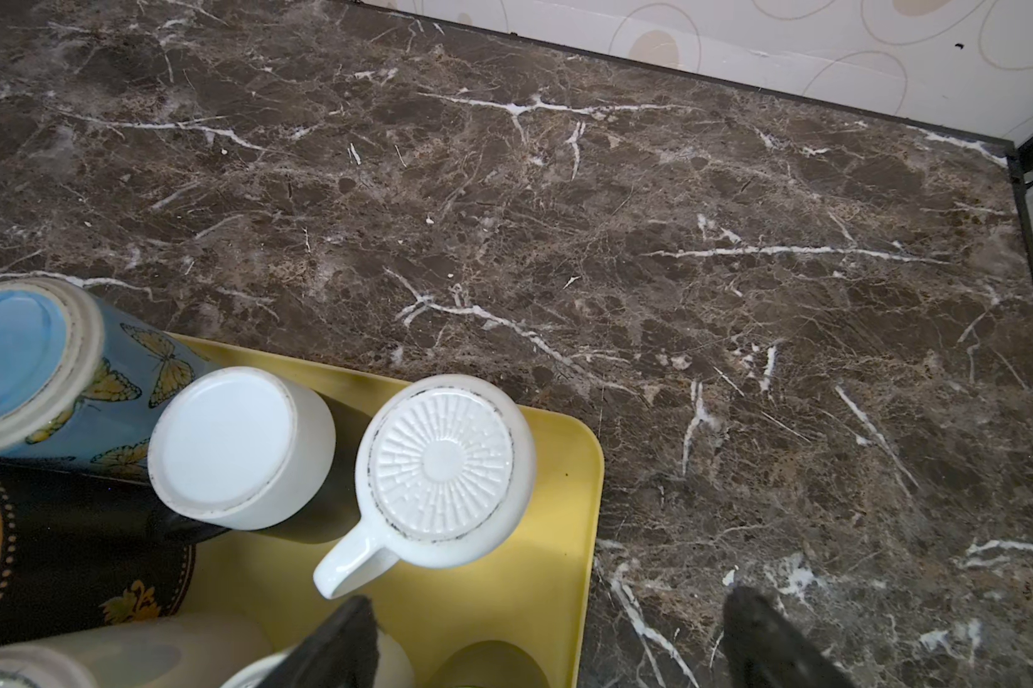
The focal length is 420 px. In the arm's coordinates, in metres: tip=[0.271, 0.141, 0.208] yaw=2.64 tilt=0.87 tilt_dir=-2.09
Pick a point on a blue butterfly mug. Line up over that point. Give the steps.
Blue butterfly mug: pixel (65, 374)
Where the gripper would land: (542, 579)
Error right in the image ≈ -0.219 m
Error up in the image ≈ 0.084 m
Image right, in the arm's axes = (cos(yaw), sin(yaw)) = (cos(2.64), sin(2.64)) = (-0.877, 0.481)
Image up, in the arm's axes = (-sin(yaw), cos(yaw)) = (-0.481, -0.877)
Move = error right * image right + error up * image up = -0.219 * (-0.877, 0.481) + 0.084 * (-0.481, -0.877) = (0.152, -0.179) m
Target = tip + move = (0.271, 0.141) + (0.152, -0.179) = (0.423, -0.038) m
Length of the move = sqrt(0.152^2 + (-0.179)^2) = 0.235 m
Lined up before the move (within 0.02 m)? 0.235 >= 0.02, so no
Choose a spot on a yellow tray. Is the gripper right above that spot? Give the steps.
Yellow tray: pixel (513, 597)
Where the gripper would land: (542, 579)
Error right in the image ≈ -0.018 m
Error up in the image ≈ -0.010 m
Image right, in the arm's axes = (cos(yaw), sin(yaw)) = (cos(2.64), sin(2.64)) = (-0.877, 0.481)
Image up, in the arm's axes = (-sin(yaw), cos(yaw)) = (-0.481, -0.877)
Move = error right * image right + error up * image up = -0.018 * (-0.877, 0.481) + (-0.010) * (-0.481, -0.877) = (0.021, 0.000) m
Target = tip + move = (0.271, 0.141) + (0.021, 0.000) = (0.292, 0.141) m
Length of the move = sqrt(0.021^2 + 0.000^2) = 0.021 m
Lined up (within 0.02 m)? 0.021 >= 0.02, so no
